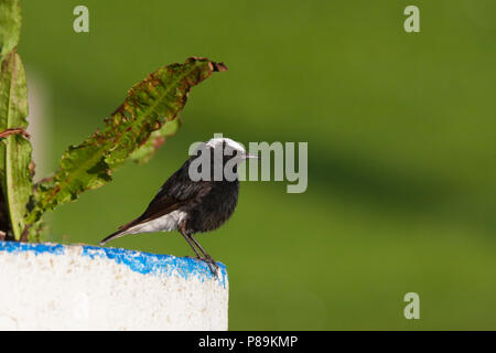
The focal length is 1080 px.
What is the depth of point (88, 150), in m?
0.89
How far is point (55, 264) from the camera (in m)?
0.75
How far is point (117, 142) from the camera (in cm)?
88.5
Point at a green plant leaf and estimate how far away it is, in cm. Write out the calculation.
Position in the image: (126, 132)
Edge pixels: (29, 218), (207, 60)
Apparent span = √((207 − 29)² + (218 − 60)²) = 238 px
Physical span ≈ 19.5 cm
Distance from the camera = focal length × physical span ÷ apparent span = 1080 × 19.5 ÷ 238 = 88.5 cm
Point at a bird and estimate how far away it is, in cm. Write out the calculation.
Position in the image: (194, 198)
Edge pixels: (100, 245), (244, 148)
Apparent span = √((244 − 100)² + (245 − 148)²) = 174 px
Physical span ≈ 15.9 cm
Distance from the camera = focal length × physical span ÷ apparent span = 1080 × 15.9 ÷ 174 = 98.7 cm
